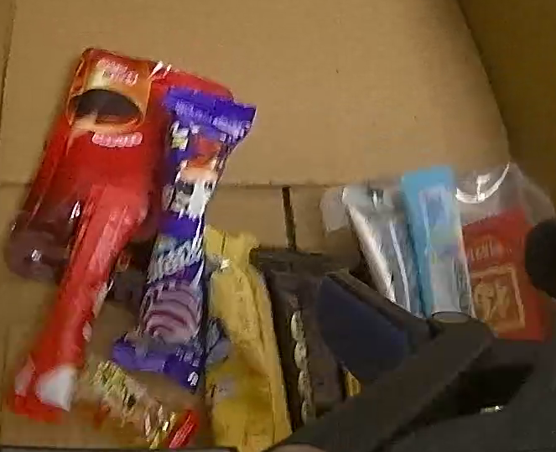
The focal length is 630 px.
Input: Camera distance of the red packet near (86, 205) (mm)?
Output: Depth: 253 millimetres.
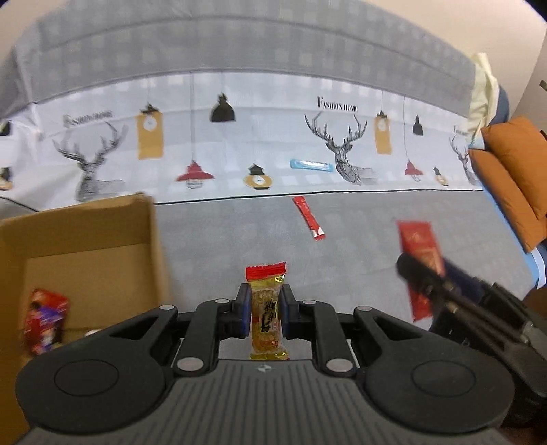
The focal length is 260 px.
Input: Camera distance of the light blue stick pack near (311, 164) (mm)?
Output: Depth: 600 millimetres.
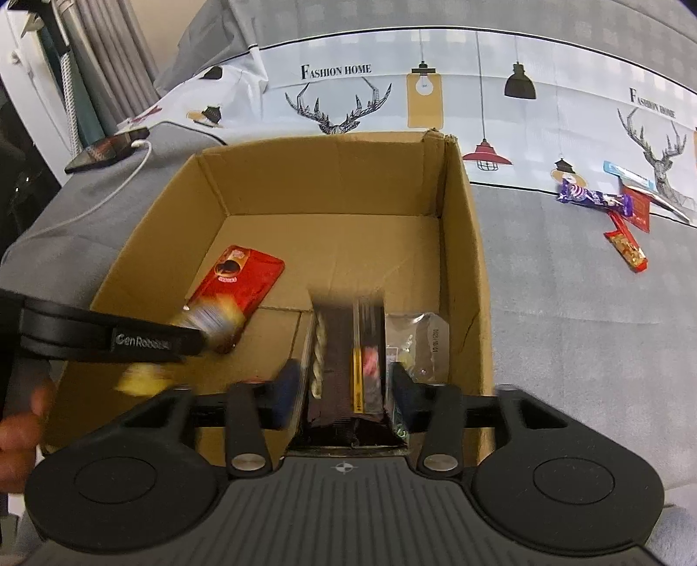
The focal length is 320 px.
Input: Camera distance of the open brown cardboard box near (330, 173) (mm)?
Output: Depth: 329 millimetres.
